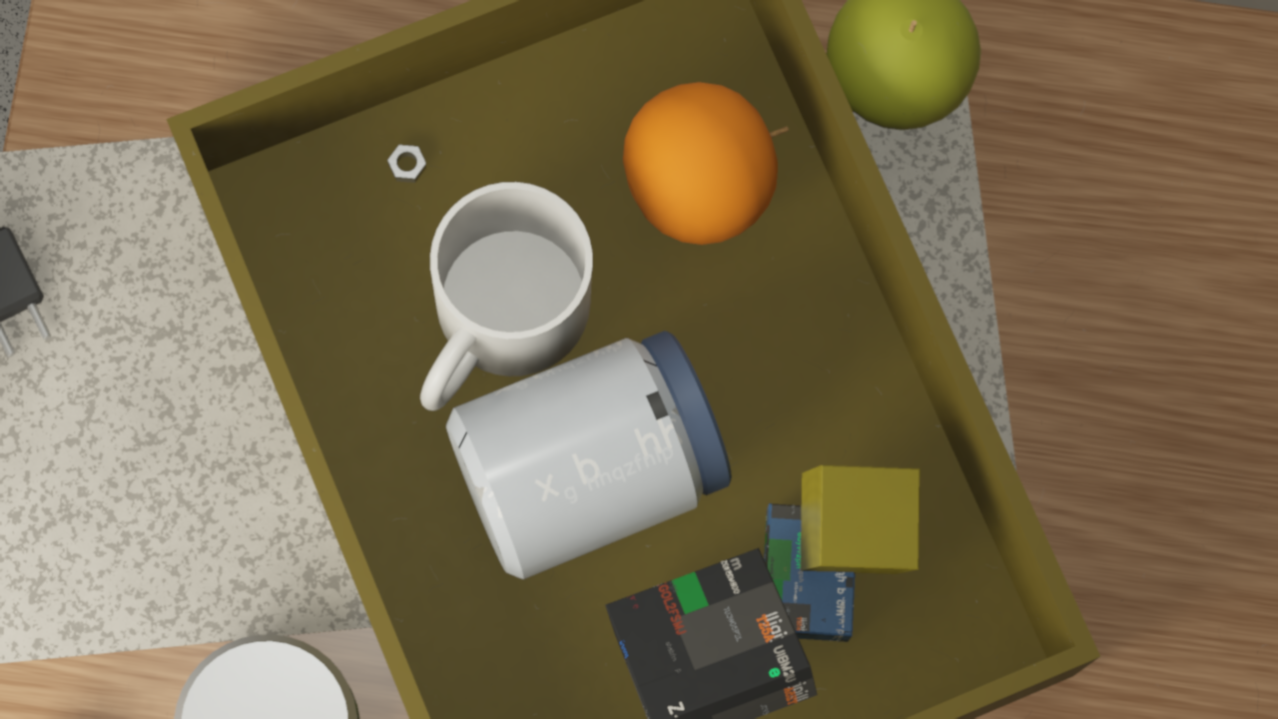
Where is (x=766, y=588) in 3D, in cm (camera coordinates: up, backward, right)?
(-10.6, -140.0, 5.9)

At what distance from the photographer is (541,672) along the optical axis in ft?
4.738

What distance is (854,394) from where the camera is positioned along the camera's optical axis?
58.21 inches

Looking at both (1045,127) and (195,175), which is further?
(1045,127)

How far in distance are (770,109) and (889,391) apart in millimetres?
154

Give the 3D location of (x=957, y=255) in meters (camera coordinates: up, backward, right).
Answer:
(0.052, -1.499, 0.157)

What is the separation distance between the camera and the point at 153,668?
4.735ft

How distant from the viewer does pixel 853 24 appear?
1462 millimetres

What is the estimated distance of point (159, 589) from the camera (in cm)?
145.1

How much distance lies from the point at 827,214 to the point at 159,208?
1.079 feet

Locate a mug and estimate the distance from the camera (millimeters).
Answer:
[507,286], 1482 millimeters

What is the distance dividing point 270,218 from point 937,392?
337 millimetres

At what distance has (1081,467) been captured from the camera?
147.7cm

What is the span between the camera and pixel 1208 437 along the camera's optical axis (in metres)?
1.482

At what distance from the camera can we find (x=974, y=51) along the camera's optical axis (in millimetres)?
1468

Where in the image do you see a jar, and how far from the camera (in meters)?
[589,452], 1.381 meters

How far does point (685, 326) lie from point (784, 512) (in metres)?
0.109
